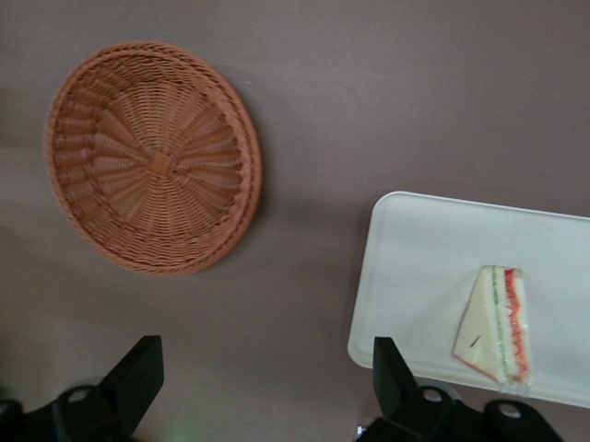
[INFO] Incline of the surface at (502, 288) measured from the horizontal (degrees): 55
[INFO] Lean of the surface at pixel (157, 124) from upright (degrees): 85
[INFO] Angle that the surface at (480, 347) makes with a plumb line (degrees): 1
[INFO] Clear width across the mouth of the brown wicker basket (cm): 27.3
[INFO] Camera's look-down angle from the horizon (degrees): 74
